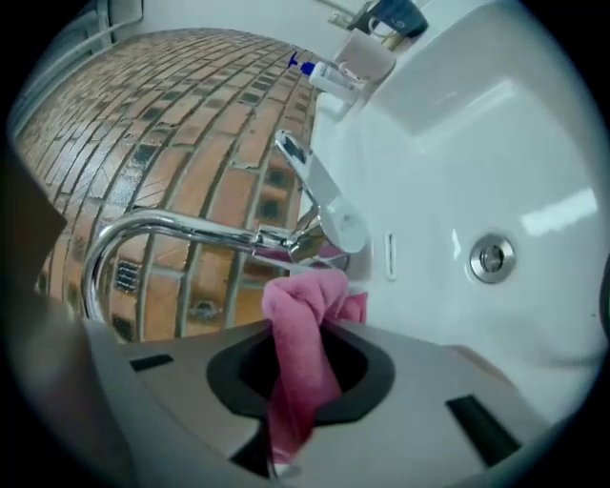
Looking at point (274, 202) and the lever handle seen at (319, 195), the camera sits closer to the lever handle seen at (319, 195).
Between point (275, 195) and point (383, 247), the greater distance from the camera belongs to point (275, 195).
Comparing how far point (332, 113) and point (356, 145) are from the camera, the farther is point (332, 113).
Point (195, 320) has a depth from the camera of 148 mm.
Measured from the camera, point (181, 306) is 143 mm away.
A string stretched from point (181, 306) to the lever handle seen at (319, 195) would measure 210 mm.
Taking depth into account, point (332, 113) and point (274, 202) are 305 mm apart.
